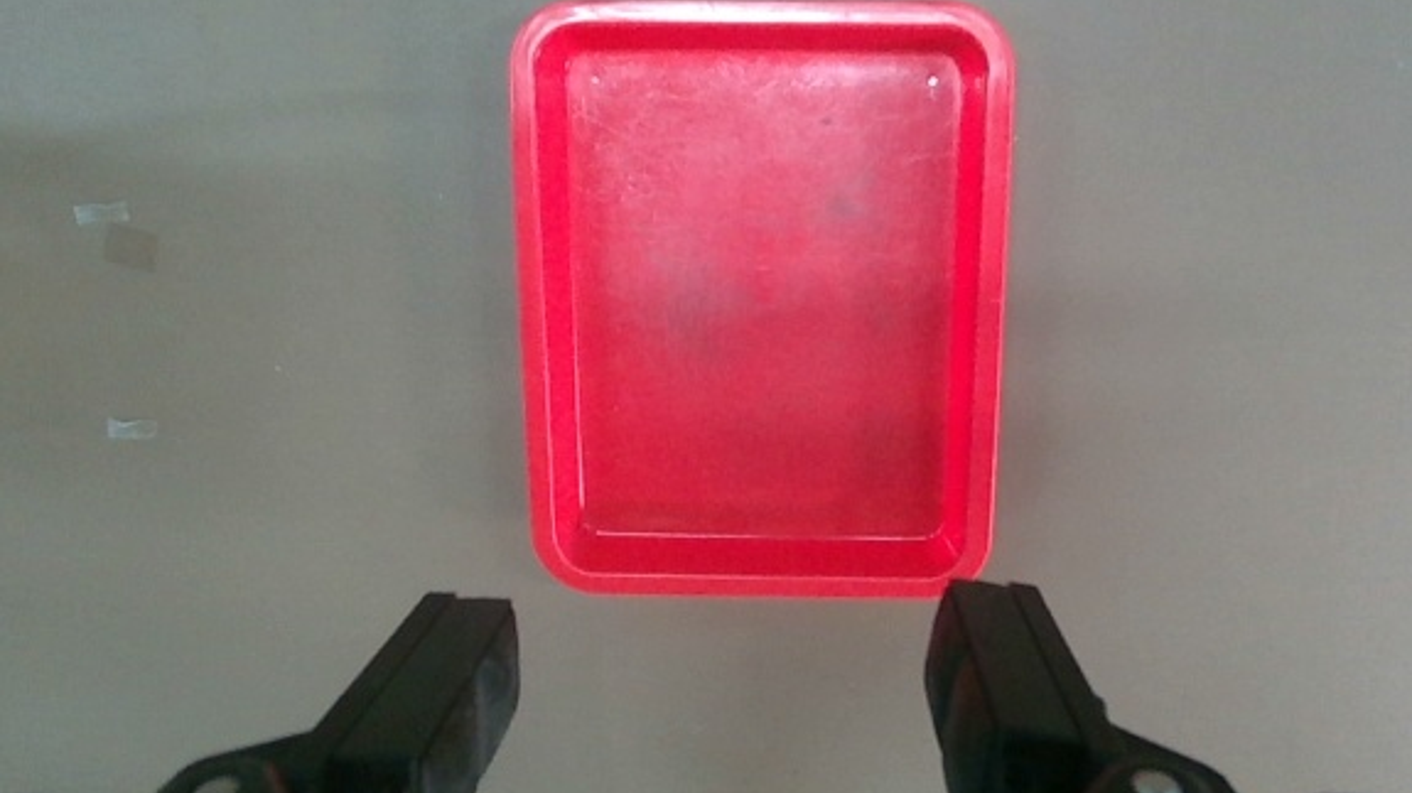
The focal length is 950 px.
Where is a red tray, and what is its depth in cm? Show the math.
Location: (767, 185)
Edge pixels: (761, 3), (761, 592)
Apparent size = 592 - 3 = 589 px
Actual size ≈ 33.2 cm
Depth = focal length × actual size / apparent size = 950 × 33.2 / 589 = 53.5 cm
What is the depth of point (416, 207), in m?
0.548
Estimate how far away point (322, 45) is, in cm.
53.2
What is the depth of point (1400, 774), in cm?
60.0
